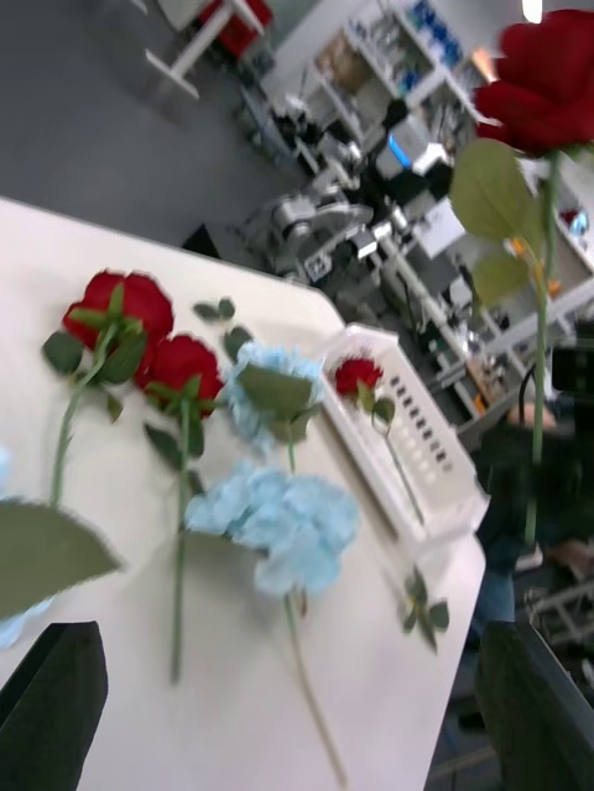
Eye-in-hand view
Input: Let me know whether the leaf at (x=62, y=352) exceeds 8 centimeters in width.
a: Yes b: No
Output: b
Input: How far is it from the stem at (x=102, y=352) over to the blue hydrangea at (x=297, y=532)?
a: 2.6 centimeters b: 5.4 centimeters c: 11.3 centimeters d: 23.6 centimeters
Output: d
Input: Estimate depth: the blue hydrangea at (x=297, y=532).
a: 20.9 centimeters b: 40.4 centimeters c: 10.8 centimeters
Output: b
